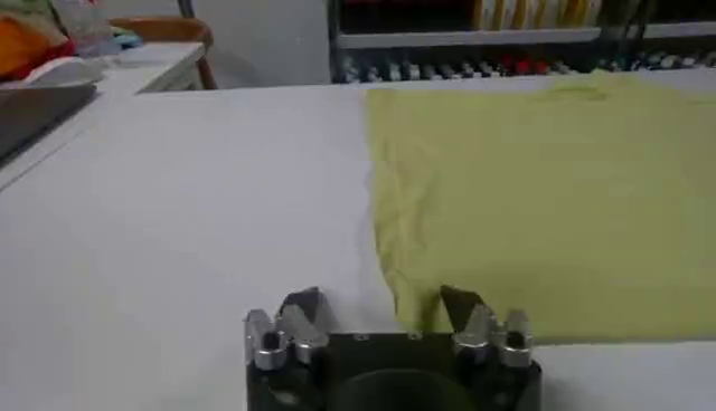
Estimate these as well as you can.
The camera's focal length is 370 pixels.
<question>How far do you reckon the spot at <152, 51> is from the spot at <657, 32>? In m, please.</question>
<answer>about 1.560 m</answer>
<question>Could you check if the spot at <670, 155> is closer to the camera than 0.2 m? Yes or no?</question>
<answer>no</answer>
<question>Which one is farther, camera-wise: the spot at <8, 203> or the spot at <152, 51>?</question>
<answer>the spot at <152, 51></answer>
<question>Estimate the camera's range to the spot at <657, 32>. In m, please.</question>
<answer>about 1.250 m</answer>
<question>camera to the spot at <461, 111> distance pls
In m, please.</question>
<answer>about 0.480 m</answer>
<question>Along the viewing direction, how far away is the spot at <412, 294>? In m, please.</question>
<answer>about 0.230 m</answer>
